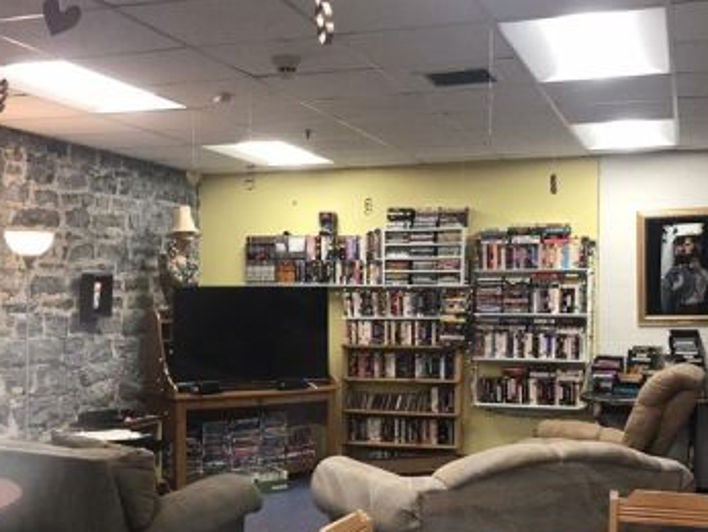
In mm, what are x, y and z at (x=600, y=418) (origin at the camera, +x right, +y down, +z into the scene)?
(1807, 1121, 6758)

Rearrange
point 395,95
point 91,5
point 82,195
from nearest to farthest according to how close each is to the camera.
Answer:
point 91,5 → point 395,95 → point 82,195

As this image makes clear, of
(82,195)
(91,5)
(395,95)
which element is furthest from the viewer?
(82,195)

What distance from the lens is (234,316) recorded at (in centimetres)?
722

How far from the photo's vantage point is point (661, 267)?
713 centimetres

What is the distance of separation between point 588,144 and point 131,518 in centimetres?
451

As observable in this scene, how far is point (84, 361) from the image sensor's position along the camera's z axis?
665 centimetres

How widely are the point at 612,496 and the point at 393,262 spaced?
473cm

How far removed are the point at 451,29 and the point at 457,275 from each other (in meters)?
3.84

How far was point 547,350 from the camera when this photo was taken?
7.28m

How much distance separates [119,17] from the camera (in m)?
3.65

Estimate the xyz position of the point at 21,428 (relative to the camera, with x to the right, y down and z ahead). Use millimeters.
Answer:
(-2209, 1079, 5996)

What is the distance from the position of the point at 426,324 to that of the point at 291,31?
4.07 metres

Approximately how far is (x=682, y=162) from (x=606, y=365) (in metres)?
1.63

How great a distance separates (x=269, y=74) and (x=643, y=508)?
2726mm

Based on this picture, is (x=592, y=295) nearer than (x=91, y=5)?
No

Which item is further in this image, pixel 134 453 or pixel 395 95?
pixel 395 95

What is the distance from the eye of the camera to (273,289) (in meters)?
7.37

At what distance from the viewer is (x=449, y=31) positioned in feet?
12.7

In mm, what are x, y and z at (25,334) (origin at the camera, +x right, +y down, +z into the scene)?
(-2192, 457, 6066)

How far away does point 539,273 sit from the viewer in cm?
739

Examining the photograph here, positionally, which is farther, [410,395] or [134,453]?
[410,395]

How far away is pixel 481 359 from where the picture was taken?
24.4 feet
